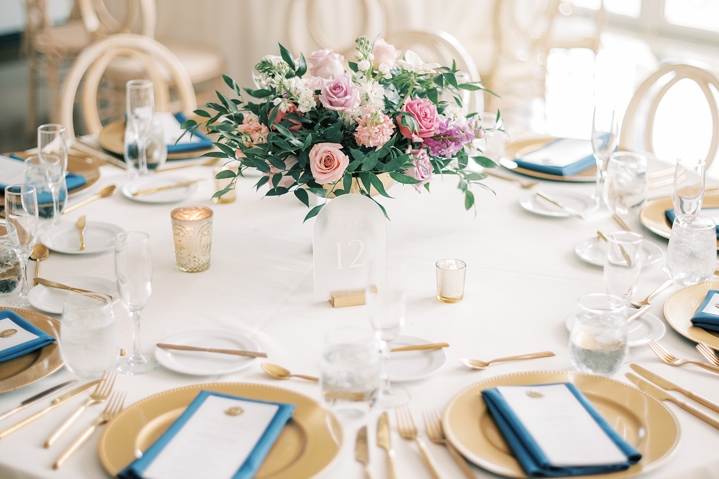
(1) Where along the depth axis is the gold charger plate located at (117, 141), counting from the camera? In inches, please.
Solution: 107.5 inches
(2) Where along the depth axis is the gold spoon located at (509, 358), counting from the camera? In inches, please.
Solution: 68.8 inches
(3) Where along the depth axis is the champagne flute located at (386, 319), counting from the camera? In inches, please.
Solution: 63.3 inches
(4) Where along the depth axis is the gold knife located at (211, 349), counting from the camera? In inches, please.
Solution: 69.4 inches
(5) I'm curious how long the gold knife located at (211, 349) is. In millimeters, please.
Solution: 185 millimeters
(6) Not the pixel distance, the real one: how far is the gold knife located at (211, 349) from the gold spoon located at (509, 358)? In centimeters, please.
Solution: 50.3 centimeters
